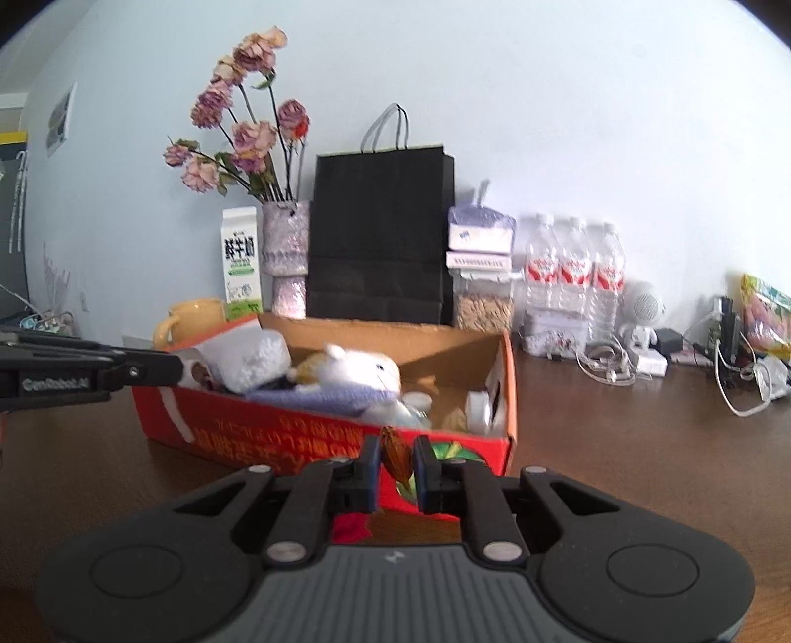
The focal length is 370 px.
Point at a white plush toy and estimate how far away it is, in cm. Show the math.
Location: (377, 371)
Opposite edges: (319, 363), (399, 373)
Span in the image = √((399 − 319)² + (373 − 363)²) = 81 px
Physical span ≈ 6.5 cm
Distance from the camera = focal length × physical span ÷ span in the image = 370 × 6.5 ÷ 81 = 29.7 cm
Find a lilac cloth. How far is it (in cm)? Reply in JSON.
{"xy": [347, 400], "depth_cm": 23.2}
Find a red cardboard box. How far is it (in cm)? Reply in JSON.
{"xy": [443, 362], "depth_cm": 43.0}
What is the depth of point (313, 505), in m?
0.072
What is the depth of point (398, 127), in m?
0.620
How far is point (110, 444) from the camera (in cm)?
27.8
